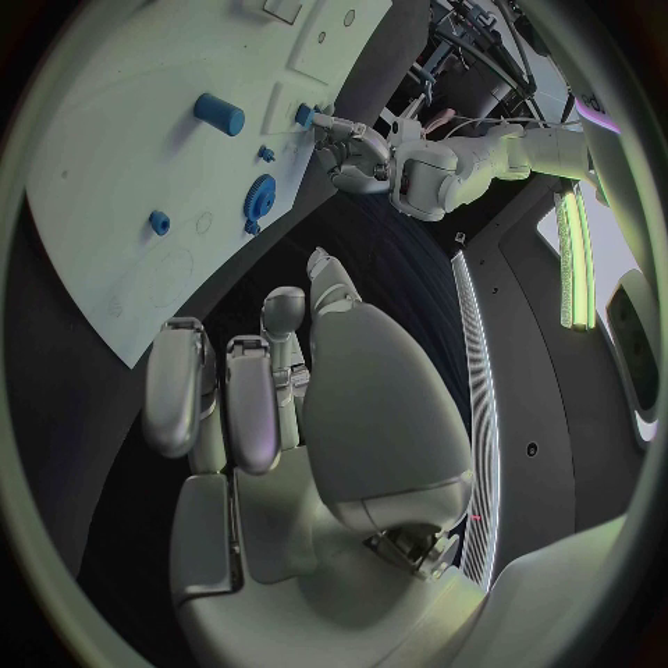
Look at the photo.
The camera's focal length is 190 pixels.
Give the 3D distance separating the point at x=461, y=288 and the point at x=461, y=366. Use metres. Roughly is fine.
Somewhere around 1.3 meters.

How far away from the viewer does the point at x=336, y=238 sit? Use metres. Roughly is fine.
The point at x=336, y=238 sits about 1.0 meters away.

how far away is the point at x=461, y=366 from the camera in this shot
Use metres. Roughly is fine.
Roughly 1.6 meters.

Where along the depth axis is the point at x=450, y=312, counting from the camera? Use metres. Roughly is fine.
It's about 1.9 meters away.

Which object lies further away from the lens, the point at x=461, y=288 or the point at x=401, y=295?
The point at x=461, y=288 is the more distant one.

